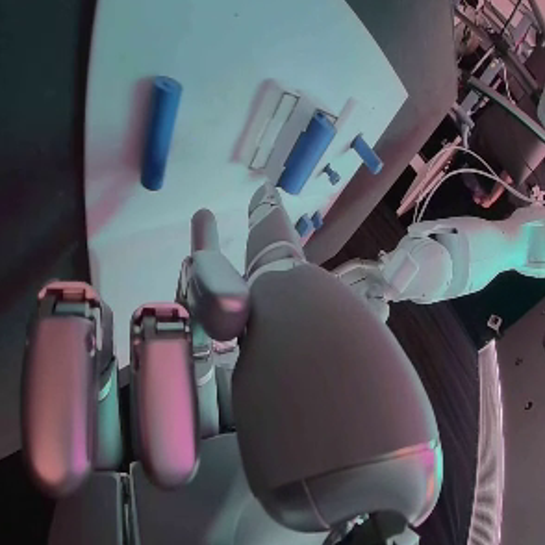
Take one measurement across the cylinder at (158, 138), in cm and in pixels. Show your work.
True size ≈ 4.9 cm
Edges: (151, 190), (168, 76)
Size in the image = √((168 − 151)² + (190 − 76)²) = 115 px
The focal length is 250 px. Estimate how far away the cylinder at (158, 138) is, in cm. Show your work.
Distance from the camera = focal length × true size ÷ size in the image = 250 × 4.9 ÷ 115 = 10.7 cm
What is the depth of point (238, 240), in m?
0.278
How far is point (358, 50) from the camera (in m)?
0.165
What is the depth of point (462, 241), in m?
0.338
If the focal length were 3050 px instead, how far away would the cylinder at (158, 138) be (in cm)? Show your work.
Distance from the camera = focal length × true size ÷ size in the image = 3050 × 4.9 ÷ 115 = 130.0 cm
